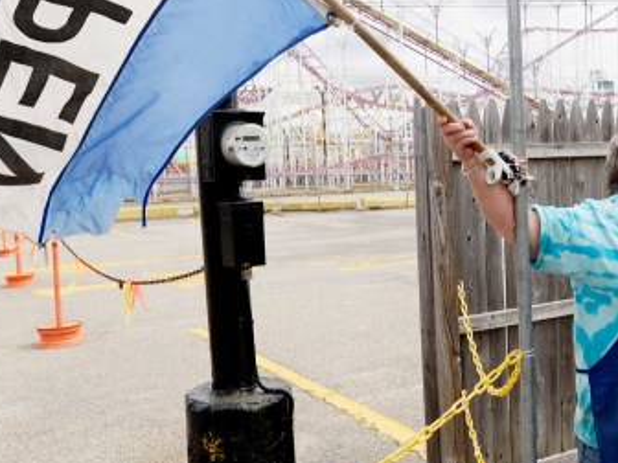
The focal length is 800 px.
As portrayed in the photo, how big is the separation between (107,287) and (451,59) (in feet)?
99.0

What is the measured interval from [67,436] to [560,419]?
12.0 ft

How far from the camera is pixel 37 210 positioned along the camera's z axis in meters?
2.58

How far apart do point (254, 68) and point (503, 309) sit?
2175 mm

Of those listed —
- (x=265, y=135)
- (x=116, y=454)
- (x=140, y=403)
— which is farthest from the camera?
(x=140, y=403)

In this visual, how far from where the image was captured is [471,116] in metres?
4.18

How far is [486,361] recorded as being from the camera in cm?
415

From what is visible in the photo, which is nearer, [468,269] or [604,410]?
[604,410]

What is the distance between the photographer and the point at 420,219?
3.97 m

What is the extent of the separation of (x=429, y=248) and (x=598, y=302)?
166 centimetres

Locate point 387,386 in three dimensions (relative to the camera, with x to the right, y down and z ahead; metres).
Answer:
(0.68, 1.34, 6.90)

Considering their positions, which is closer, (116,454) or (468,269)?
(468,269)

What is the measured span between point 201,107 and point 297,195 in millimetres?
38929

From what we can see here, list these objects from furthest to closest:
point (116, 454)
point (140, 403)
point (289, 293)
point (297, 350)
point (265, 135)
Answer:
point (289, 293) → point (297, 350) → point (140, 403) → point (116, 454) → point (265, 135)

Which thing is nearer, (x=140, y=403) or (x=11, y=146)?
(x=11, y=146)

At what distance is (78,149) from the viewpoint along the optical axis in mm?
2560

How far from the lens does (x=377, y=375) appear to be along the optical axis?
7277 millimetres

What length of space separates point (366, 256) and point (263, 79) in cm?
3719

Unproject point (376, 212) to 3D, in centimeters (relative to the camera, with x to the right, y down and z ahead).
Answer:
(253, -71, 2975)

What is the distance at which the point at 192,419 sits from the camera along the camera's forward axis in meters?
3.95

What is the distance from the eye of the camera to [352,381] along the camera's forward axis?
7.16 meters

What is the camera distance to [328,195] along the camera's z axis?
41.2 m

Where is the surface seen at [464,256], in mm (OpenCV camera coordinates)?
(795, 127, 4034)
